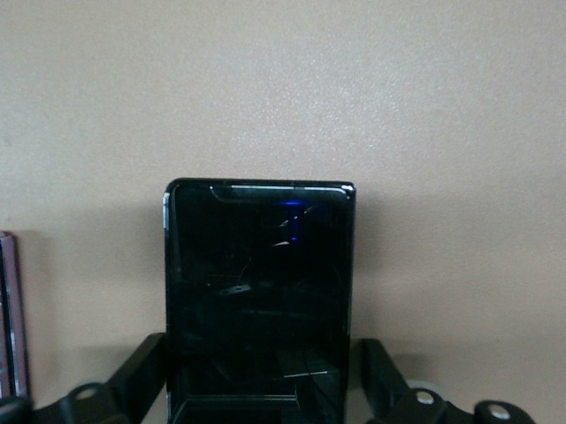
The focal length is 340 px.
the surface at (x=424, y=383) depth value = 14.3 cm.
the surface at (x=169, y=108) depth value = 13.2 cm.
measured distance the slim phone near (x=258, y=301) to the surface at (x=169, y=108) = 8.2 cm.
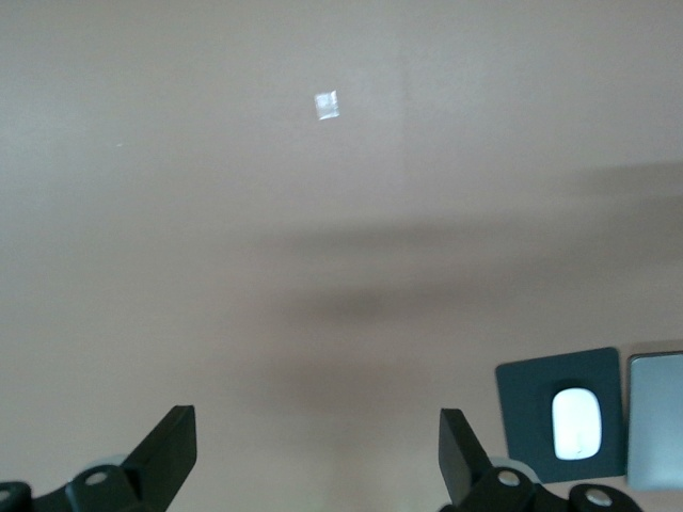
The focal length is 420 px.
the surface at (x=35, y=443) depth value = 68.5 cm.
the mouse near (x=574, y=422) depth value = 56.5 cm.
measured distance the mouse near (x=574, y=422) to the surface at (x=550, y=133) = 38.9 cm.
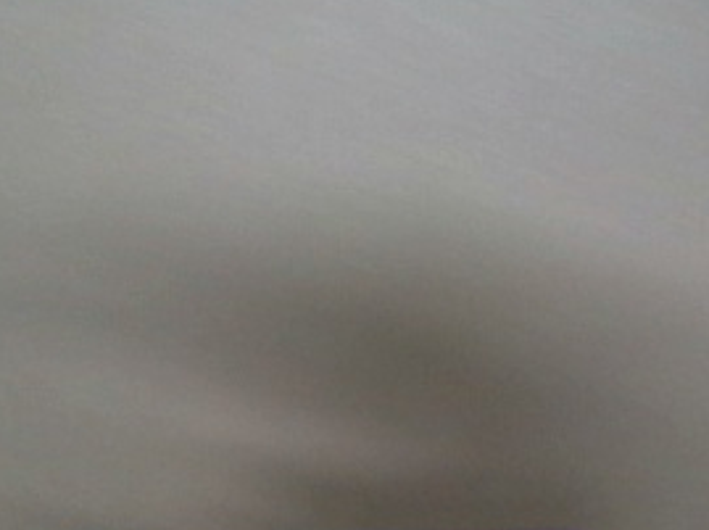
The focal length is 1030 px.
the surface at (x=275, y=520) depth value = 25.6 cm.
the surface at (x=486, y=323) depth value = 24.5 cm.
measured distance the surface at (x=177, y=491) to the surface at (x=341, y=96) = 10.6 cm.
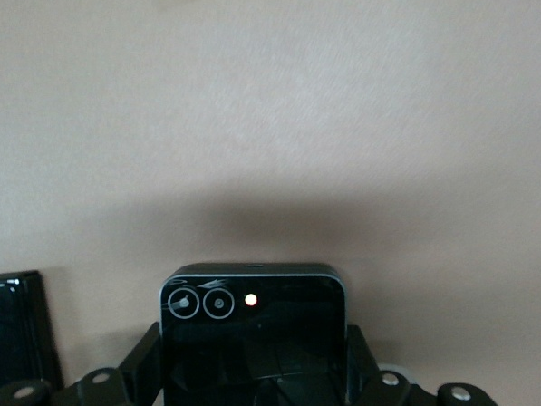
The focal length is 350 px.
the surface at (x=264, y=149) depth value = 14.5 cm.
the surface at (x=275, y=75) depth value = 14.1 cm.
measured distance the surface at (x=237, y=144) to the black folded phone near (x=252, y=300) = 6.2 cm.
